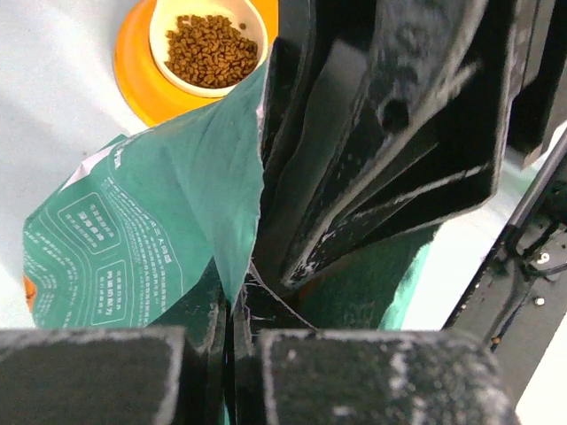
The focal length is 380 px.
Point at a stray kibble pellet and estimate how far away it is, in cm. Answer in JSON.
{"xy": [212, 61], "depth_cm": 41.2}
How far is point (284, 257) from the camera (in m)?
0.14
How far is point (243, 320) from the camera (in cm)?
8.2
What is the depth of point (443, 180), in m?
0.12
